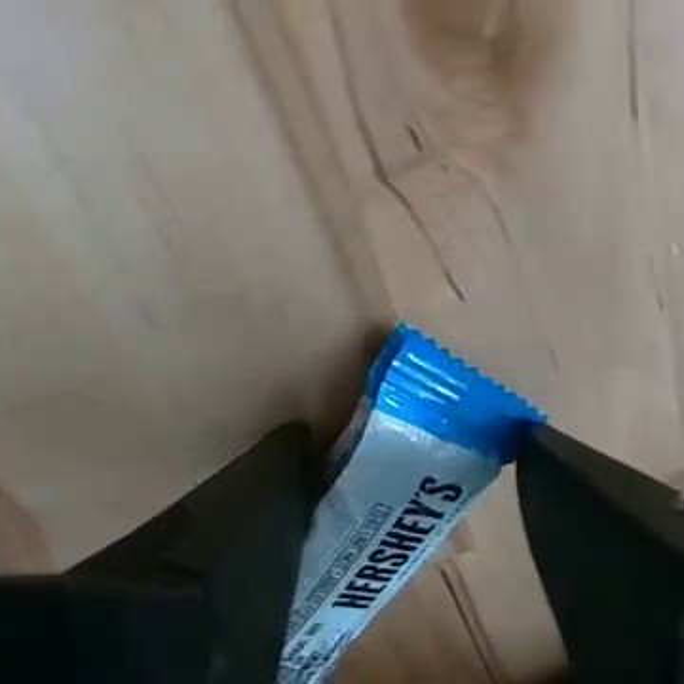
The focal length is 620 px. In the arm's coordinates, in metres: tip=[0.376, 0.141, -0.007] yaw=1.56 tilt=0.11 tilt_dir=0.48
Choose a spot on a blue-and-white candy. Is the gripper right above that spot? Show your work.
Blue-and-white candy: at (396, 498)
Spot straight below the gripper: (421, 446)
Gap right in the image ≈ -0.005 m
Gap up in the image ≈ -0.002 m
Image right, in the arm's axes = (cos(yaw), sin(yaw)) = (cos(1.56), sin(1.56)) = (0.011, 1.000)
Image up, in the arm's axes = (-sin(yaw), cos(yaw)) = (-1.000, 0.011)
Move = gap right × image right + gap up × image up = -0.005 × (0.011, 1.000) + (-0.002) × (-1.000, 0.011) = (0.002, -0.005) m
New position = tip + move = (0.376, 0.141) + (0.002, -0.005) = (0.378, 0.136) m
Length of the move = √(0.002² + (-0.005)²) = 0.005 m
Lined up (within 0.02 m)? 0.005 < 0.02, so yes
